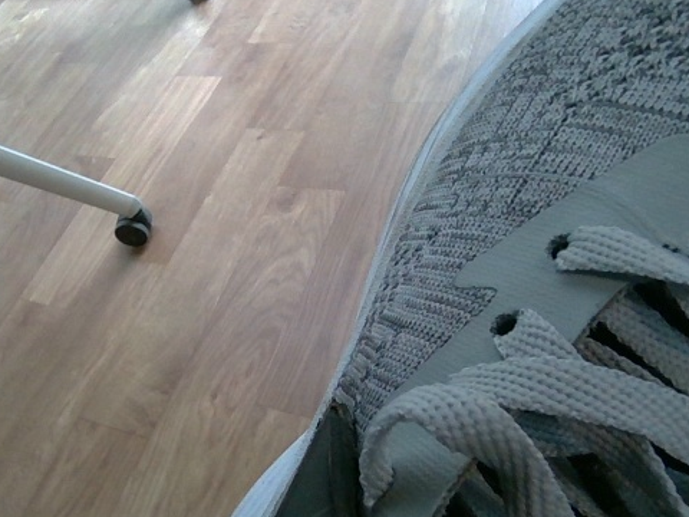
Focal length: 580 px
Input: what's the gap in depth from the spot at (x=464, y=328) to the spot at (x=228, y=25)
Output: ~1082 millimetres
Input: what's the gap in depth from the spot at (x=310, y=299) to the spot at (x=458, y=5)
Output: ~323 millimetres
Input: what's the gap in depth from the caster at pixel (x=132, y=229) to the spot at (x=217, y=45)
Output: ~322 millimetres
